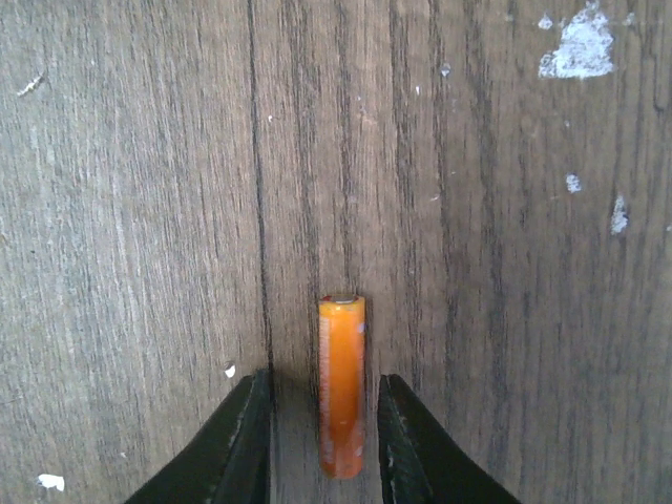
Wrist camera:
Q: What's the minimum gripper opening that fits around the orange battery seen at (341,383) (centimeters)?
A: 1.1cm
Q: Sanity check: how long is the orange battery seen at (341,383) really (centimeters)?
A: 4.5cm
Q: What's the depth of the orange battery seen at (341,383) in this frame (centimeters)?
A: 9.5cm
